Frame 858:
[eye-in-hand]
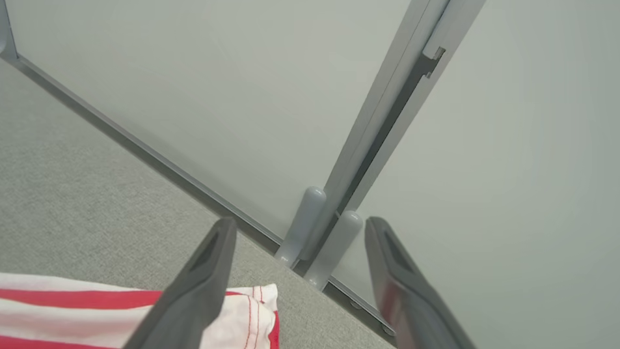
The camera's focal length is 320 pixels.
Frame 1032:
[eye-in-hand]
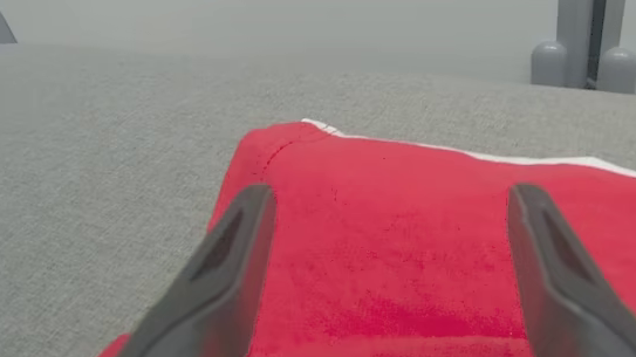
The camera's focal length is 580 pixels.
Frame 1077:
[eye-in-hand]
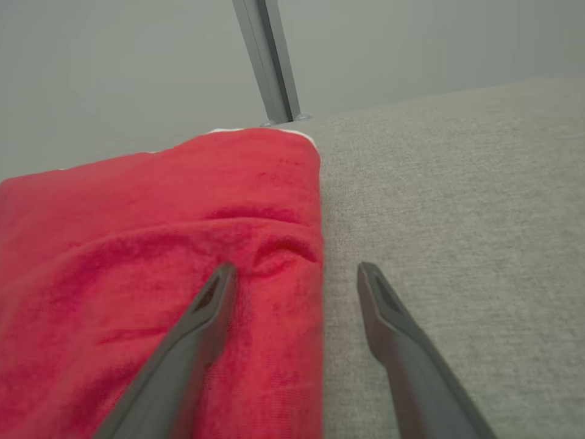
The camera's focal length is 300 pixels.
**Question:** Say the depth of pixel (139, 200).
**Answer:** I'd estimate 4.7in.

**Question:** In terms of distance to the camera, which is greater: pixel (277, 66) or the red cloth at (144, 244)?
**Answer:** Pixel (277, 66), I'd say.

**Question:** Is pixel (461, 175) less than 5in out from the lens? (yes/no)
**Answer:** No.

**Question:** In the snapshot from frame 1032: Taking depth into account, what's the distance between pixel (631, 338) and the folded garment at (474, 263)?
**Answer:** I'd say 3.2in.

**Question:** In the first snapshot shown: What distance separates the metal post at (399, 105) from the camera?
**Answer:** Depth: 16.8in.

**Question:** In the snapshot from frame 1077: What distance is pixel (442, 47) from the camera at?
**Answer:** It's about 19.7in away.

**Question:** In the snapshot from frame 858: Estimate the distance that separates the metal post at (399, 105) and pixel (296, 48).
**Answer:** I'd say 6.4in.

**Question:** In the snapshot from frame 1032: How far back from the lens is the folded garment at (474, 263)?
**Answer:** About 5.9in from the camera.

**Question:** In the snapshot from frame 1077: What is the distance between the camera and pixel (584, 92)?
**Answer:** Around 8.0in.

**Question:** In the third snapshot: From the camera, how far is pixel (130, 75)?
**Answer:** 22.4in or so.

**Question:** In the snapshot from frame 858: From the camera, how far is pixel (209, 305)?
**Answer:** Looks like 3.0in.

